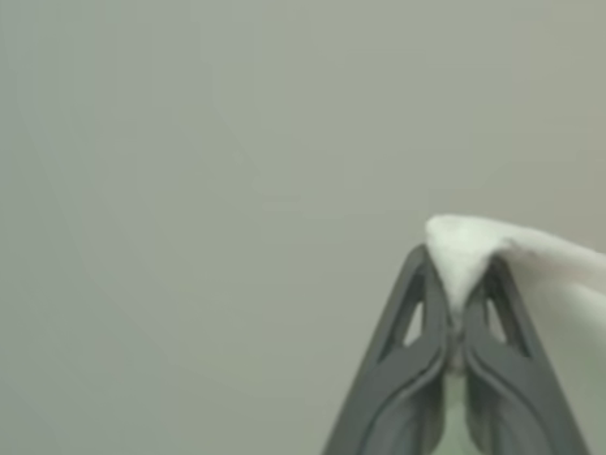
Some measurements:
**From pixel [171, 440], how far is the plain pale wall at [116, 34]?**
Best guess: 22.3 cm.

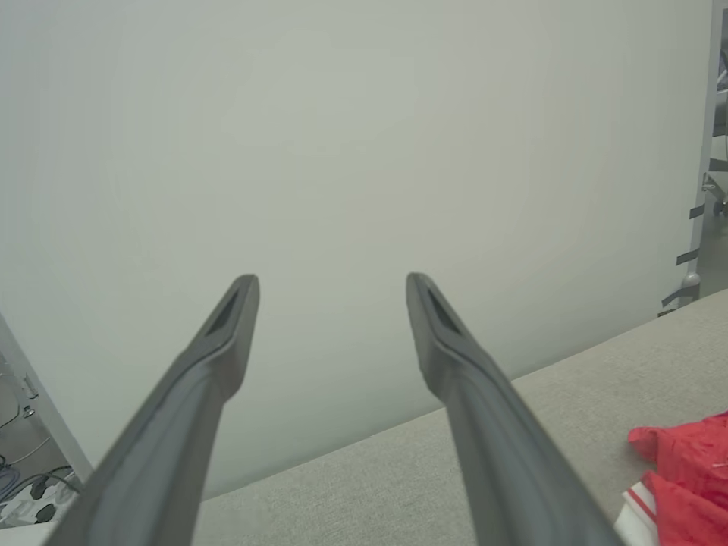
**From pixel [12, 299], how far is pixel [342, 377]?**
Best guess: 48.7 cm.

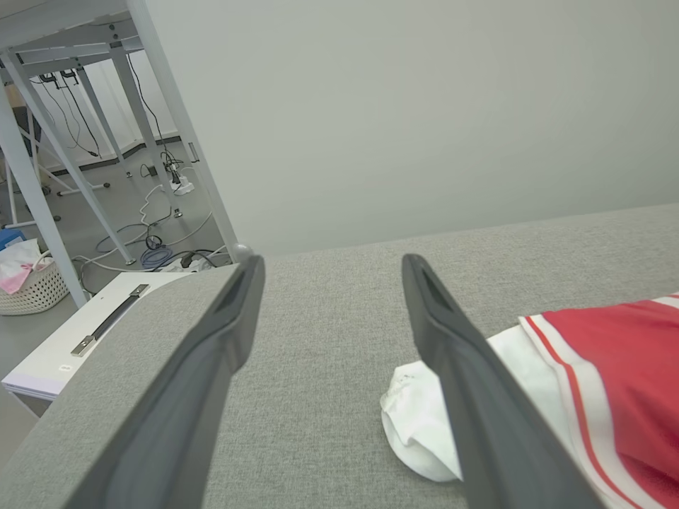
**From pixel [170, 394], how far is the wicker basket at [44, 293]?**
Best guess: 133.6 cm.

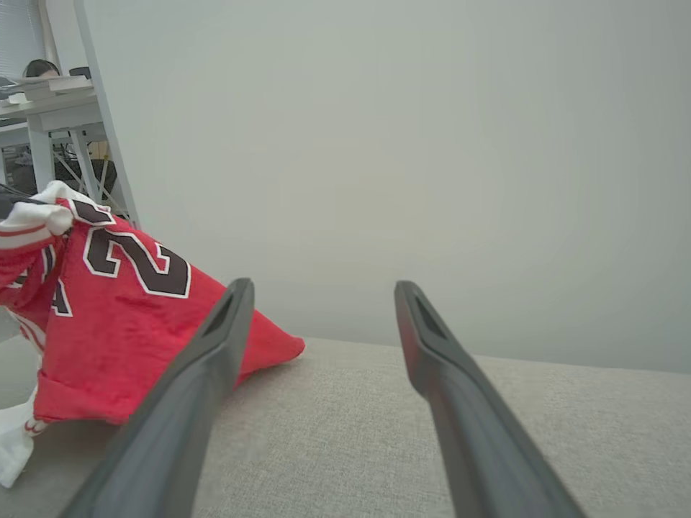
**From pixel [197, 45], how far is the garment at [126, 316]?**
Best guess: 51.9 cm.

